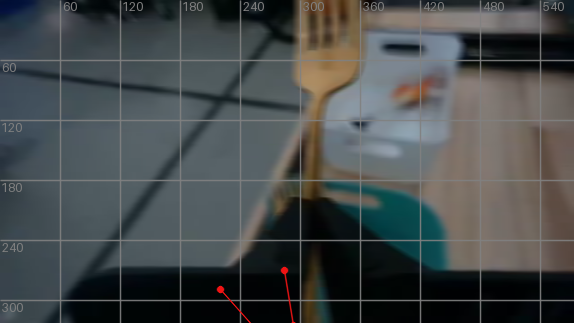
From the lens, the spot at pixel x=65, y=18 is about 3.490 m away.
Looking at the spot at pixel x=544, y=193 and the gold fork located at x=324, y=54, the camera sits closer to the gold fork located at x=324, y=54.
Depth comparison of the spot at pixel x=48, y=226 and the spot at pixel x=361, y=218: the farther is the spot at pixel x=48, y=226.
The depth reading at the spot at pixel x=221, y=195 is 1.415 m.
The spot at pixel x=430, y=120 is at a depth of 0.378 m.
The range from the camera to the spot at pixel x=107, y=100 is 2.175 m.
